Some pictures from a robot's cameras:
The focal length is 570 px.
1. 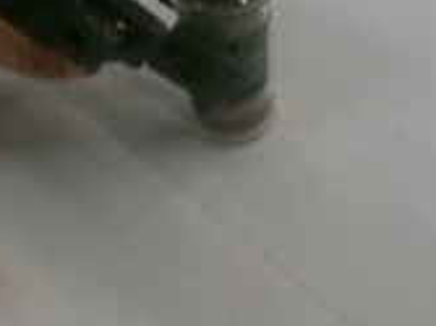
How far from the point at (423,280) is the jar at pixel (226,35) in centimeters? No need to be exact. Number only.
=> 12
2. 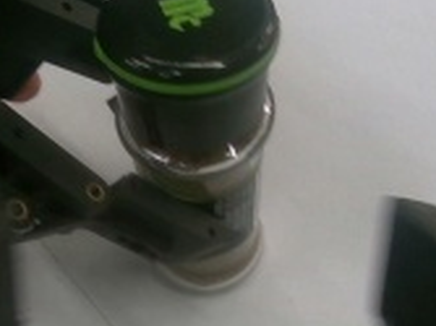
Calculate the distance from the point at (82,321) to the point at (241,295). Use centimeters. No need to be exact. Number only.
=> 6
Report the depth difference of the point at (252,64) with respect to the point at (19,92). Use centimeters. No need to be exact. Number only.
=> -6
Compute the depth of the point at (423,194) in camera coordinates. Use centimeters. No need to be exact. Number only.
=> 23
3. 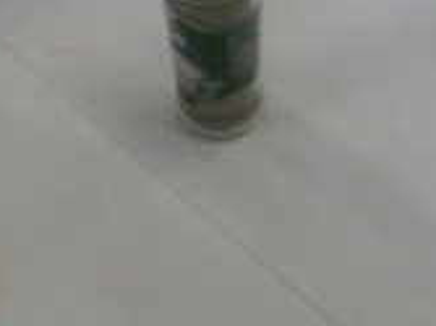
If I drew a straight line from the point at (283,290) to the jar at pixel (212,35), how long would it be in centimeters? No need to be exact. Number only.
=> 10
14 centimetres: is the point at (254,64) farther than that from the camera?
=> Yes
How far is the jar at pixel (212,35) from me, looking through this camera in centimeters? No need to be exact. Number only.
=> 22
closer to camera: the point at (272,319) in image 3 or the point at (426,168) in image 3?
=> point at (272,319) in image 3
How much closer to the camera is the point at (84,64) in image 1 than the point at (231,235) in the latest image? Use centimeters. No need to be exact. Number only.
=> 3
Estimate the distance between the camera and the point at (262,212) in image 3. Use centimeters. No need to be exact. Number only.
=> 24
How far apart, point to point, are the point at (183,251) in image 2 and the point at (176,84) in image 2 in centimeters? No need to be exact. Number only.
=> 6
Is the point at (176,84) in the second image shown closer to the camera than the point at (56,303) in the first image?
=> Yes
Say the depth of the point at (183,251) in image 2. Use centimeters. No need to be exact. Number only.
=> 16
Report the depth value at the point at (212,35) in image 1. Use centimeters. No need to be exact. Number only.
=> 22
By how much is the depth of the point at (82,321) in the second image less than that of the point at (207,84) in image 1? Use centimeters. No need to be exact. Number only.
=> 3
